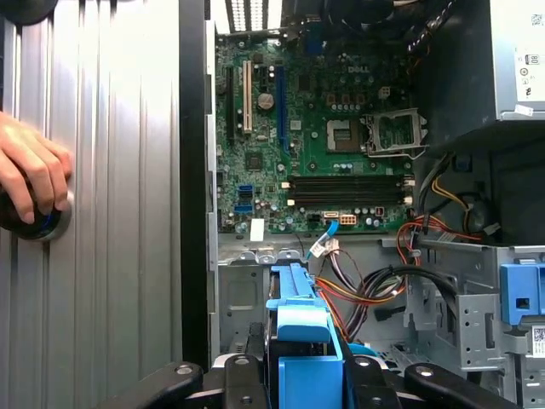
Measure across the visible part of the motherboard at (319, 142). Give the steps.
Real size ≈ 22.9 cm
Edges: (319, 43), (319, 230)
Size in pixels = 230 - 43 = 187 px
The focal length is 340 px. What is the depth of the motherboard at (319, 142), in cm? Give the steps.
Distance from the camera = focal length × real size / size in pixels = 340 × 22.9 / 187 = 41.6 cm
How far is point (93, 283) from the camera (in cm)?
41.9
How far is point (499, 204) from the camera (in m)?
0.416
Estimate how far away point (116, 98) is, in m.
0.428
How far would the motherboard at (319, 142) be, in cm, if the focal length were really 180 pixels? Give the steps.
Distance from the camera = focal length × real size / size in pixels = 180 × 22.9 / 187 = 22.0 cm
